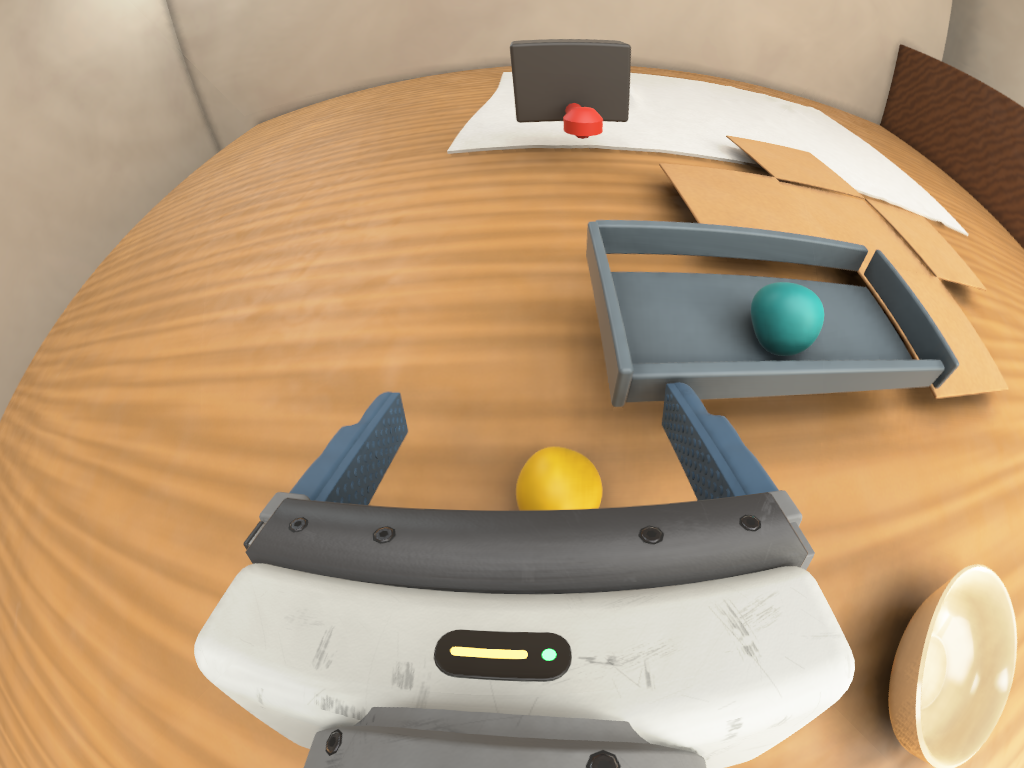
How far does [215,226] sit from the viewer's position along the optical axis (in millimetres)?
464

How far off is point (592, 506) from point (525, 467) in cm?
3.4

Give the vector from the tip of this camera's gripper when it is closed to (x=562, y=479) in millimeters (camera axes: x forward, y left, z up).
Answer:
(-6, -12, -28)

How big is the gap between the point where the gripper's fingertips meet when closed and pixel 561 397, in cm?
6.7

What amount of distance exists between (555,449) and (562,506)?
27 mm

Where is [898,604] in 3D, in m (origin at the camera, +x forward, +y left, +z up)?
(0.121, -0.219, -0.125)

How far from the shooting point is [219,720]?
11.7cm

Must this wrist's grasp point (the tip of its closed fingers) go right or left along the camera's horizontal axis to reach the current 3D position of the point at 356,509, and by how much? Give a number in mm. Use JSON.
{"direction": "left", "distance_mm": 42}

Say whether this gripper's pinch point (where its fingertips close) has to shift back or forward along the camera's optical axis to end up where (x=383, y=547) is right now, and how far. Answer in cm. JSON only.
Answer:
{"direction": "back", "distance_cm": 9.6}

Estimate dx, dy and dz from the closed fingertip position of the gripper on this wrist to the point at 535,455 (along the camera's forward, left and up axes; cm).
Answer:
(0.8, -0.2, -2.1)

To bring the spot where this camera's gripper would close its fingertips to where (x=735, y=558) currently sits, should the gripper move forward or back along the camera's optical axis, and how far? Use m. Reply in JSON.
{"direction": "back", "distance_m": 0.106}

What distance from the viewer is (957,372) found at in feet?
0.560

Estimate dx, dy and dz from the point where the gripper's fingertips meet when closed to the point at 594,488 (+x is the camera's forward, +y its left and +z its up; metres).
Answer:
(0.001, -0.027, -0.035)

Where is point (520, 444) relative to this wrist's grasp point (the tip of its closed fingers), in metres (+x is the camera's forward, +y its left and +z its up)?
(0.048, 0.004, -0.022)

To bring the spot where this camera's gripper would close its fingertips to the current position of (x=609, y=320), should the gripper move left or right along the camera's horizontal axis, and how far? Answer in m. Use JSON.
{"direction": "right", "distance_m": 0.033}

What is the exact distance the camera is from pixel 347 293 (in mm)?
305

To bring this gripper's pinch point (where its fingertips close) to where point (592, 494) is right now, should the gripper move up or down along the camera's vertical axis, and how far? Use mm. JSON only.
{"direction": "down", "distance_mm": 37}

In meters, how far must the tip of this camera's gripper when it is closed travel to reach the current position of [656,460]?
0.082

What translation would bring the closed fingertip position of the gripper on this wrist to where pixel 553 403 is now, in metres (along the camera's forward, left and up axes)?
(0.062, -0.015, -0.001)

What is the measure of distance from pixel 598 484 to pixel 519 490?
1.38 inches
